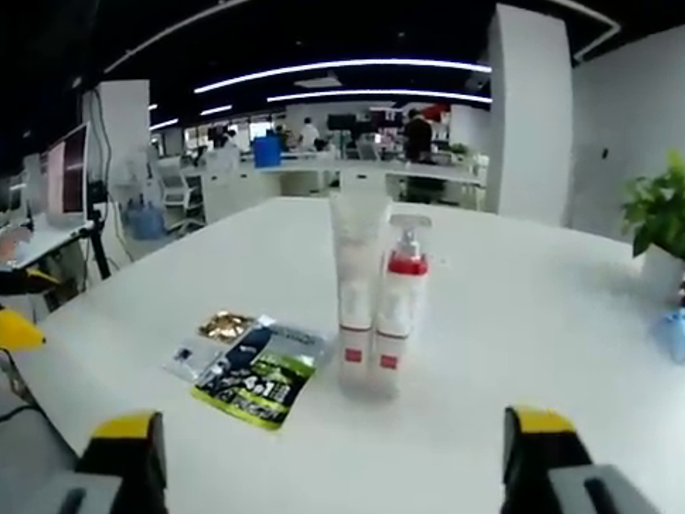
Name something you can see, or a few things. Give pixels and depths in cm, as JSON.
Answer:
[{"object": "tube", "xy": [358, 289], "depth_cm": 24.5}]

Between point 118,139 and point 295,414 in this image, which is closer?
point 295,414

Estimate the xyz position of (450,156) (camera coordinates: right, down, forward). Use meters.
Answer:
(1.401, -1.322, 3.530)

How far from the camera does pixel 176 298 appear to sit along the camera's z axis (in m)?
0.460

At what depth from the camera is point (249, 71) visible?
4.321 metres

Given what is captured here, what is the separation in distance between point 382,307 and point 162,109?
20.988 ft

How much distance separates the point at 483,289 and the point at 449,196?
3.011 metres

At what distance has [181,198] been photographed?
316.6 cm

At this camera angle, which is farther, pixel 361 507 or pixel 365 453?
pixel 365 453

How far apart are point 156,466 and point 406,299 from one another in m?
0.210

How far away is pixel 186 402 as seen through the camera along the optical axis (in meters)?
0.252

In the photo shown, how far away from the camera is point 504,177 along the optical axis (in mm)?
2293

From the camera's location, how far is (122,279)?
52.8cm

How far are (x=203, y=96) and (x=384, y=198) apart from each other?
6.404 m

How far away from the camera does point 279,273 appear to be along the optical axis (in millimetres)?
544

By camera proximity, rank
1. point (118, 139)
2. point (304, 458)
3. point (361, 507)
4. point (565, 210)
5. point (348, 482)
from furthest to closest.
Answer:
point (118, 139) → point (565, 210) → point (304, 458) → point (348, 482) → point (361, 507)

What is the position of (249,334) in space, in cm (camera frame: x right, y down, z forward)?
(-12.2, 10.1, 36.6)

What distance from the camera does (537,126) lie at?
6.596ft
